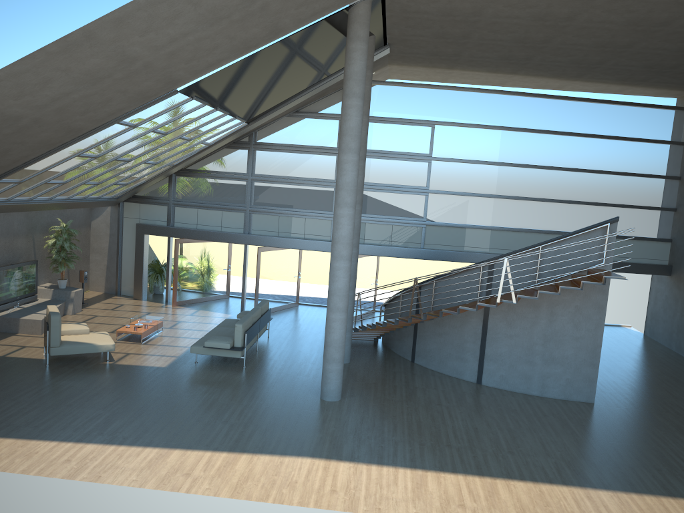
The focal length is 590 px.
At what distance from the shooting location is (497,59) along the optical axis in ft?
46.9

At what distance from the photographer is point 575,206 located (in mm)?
16724

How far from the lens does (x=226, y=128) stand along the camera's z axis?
576 inches

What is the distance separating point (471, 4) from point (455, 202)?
6.84m

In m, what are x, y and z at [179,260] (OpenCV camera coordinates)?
(-4.70, 0.13, 17.12)

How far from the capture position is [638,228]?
17.0 meters

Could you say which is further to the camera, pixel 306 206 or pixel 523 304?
pixel 306 206

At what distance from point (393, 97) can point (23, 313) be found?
1070 centimetres

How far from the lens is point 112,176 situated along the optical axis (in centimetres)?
1431

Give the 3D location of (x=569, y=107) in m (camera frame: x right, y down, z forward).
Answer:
(6.28, -4.10, 16.36)

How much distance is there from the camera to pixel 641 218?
1696cm

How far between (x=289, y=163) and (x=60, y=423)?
962 centimetres

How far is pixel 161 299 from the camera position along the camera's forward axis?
18.0 m

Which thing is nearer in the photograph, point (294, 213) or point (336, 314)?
point (336, 314)

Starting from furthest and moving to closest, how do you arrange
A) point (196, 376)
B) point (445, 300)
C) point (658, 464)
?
point (445, 300) → point (196, 376) → point (658, 464)

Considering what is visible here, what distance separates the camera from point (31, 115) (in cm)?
850

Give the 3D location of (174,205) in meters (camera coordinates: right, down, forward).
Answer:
(-4.91, -1.50, 17.37)

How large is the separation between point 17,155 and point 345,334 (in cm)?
634

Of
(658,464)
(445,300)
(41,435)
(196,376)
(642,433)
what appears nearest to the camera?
(41,435)

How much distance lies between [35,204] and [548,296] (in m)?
11.2

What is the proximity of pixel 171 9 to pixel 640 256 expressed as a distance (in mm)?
14819

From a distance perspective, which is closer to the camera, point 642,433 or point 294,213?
point 642,433

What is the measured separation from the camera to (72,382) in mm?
10556
